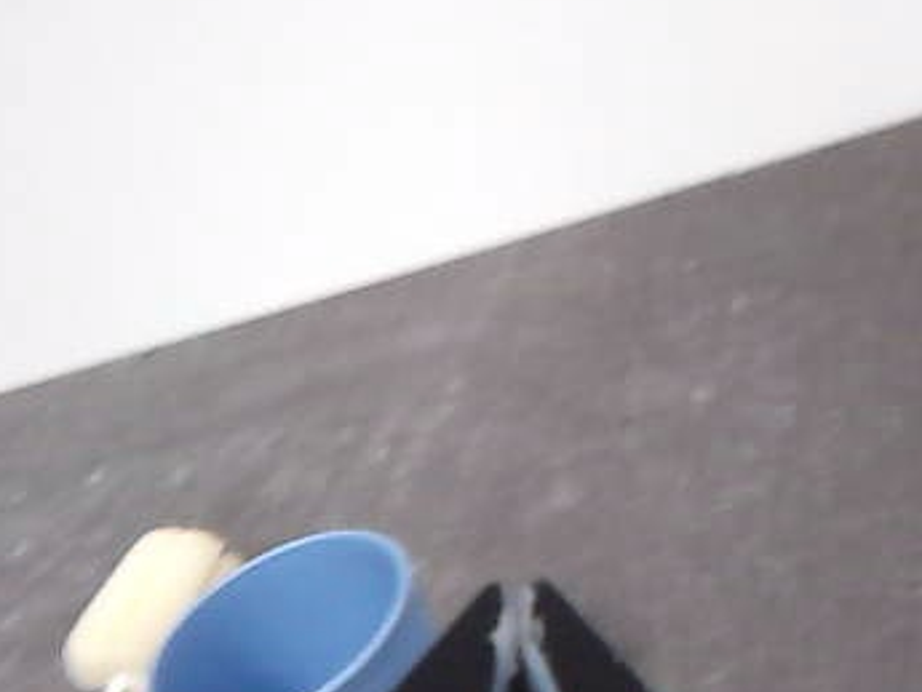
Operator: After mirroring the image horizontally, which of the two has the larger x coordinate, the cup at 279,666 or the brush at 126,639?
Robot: the brush
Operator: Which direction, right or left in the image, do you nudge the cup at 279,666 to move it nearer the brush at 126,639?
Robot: left
